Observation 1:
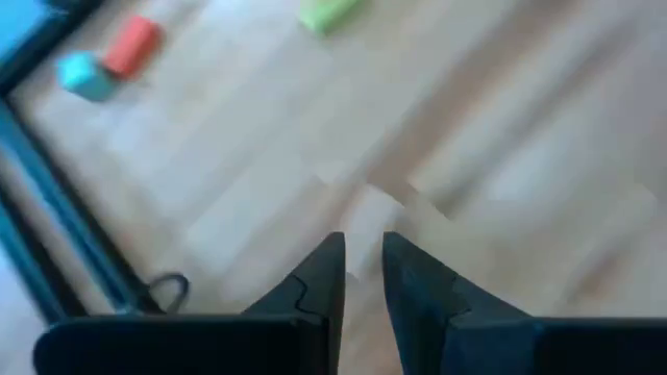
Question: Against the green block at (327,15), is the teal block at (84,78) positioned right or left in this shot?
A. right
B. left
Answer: B

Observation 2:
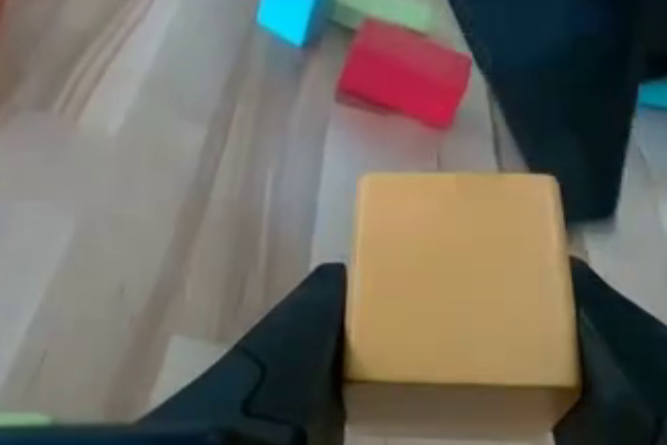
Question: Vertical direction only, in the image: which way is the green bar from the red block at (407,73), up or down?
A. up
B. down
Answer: A

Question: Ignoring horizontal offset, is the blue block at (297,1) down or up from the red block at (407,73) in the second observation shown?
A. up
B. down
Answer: A

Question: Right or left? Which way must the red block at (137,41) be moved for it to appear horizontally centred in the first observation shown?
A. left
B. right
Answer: B

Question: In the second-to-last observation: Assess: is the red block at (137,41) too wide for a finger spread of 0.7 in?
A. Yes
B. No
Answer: A

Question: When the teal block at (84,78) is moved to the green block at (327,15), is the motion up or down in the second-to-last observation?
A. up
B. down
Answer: A

